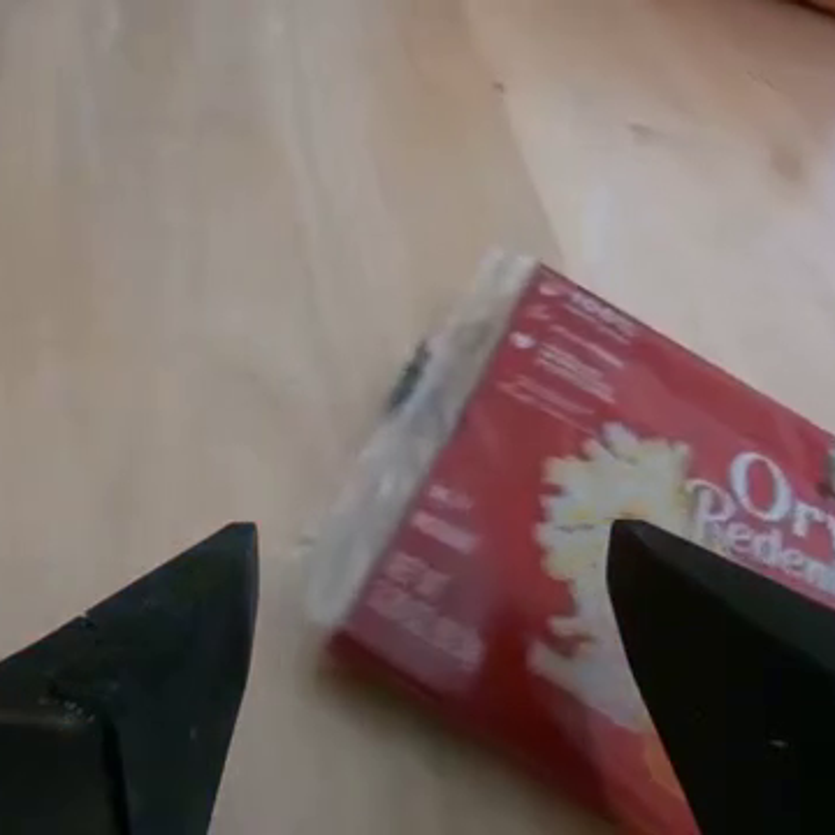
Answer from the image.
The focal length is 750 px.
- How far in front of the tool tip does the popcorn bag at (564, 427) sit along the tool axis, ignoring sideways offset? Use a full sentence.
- The forward offset of the popcorn bag at (564, 427) from the gripper's fingertips along the tool axis is 0.03 m.
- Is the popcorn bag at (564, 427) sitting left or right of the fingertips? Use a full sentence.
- To grasp the popcorn bag at (564, 427), the jaws have to slide right.
